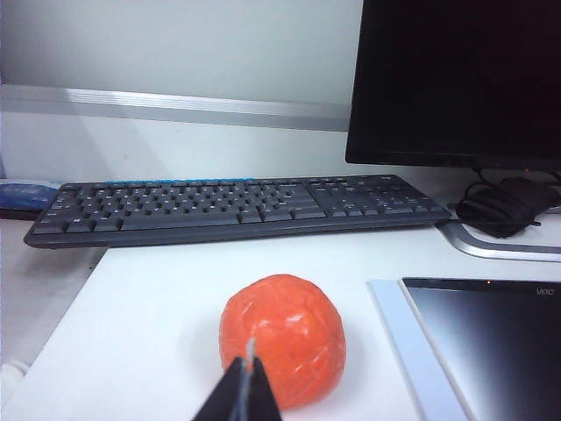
The camera is separated from the keyboard located at (237, 205) by 17.7 inches.
Along the camera's viewing axis, the orange located at (284, 337) is 8.3 inches out.
As for the spot at pixel (159, 378) and the white desk located at (175, 281), the farther away is the white desk located at (175, 281).
Going straight from the white desk located at (175, 281) to the orange located at (284, 337) covers 6.6 inches.
